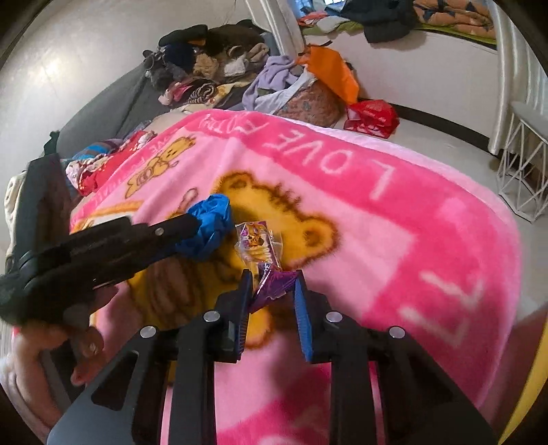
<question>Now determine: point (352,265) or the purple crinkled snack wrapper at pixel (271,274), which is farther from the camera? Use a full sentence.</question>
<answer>Of point (352,265) and the purple crinkled snack wrapper at pixel (271,274), the more remote from the camera is point (352,265).</answer>
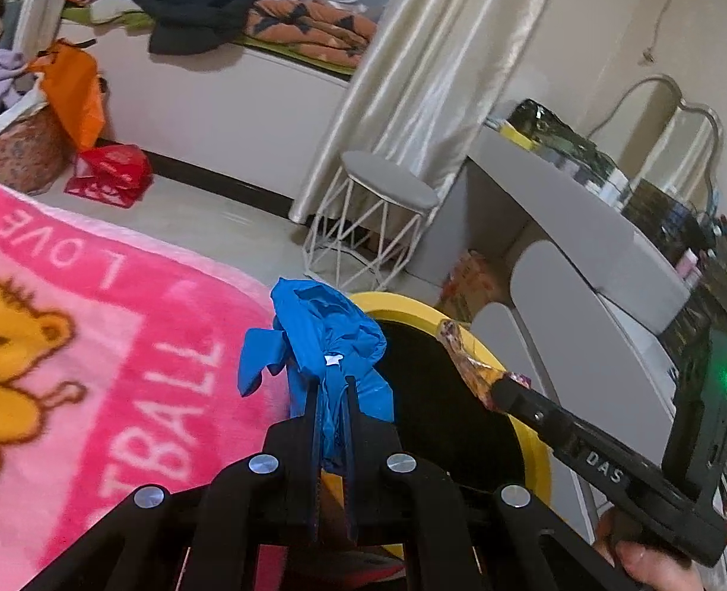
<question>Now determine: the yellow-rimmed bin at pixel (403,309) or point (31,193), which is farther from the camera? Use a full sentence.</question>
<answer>Of the yellow-rimmed bin at pixel (403,309) and point (31,193), the more remote from the camera is point (31,193).</answer>
